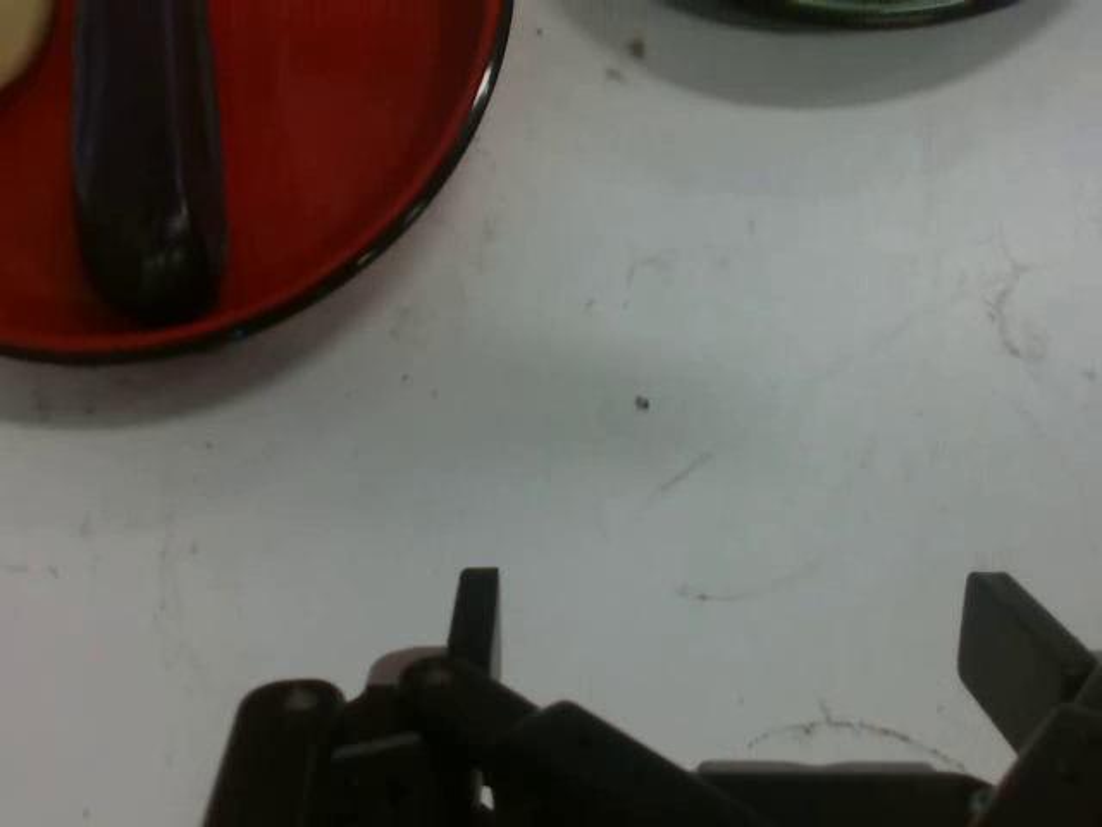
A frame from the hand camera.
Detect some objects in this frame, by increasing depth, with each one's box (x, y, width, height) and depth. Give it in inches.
- dark purple eggplant: [72, 0, 155, 326]; 12.1 in
- red plate: [0, 0, 513, 364]; 13.5 in

